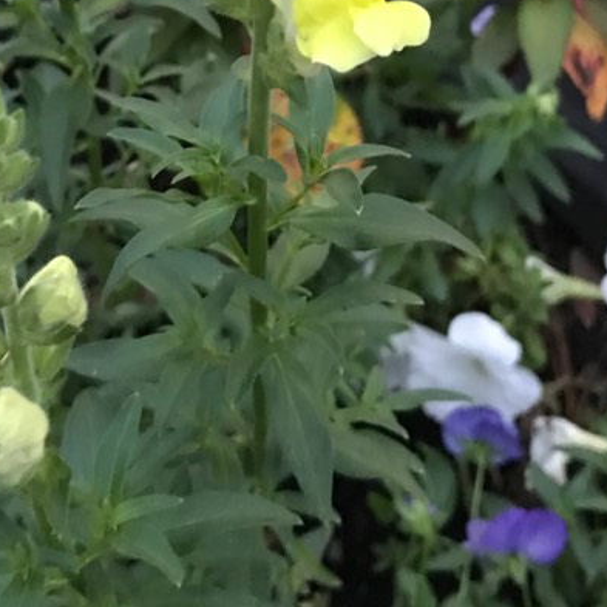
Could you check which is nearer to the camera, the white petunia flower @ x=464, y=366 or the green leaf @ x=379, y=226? green leaf
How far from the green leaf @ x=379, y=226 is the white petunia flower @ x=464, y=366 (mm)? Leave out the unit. 249
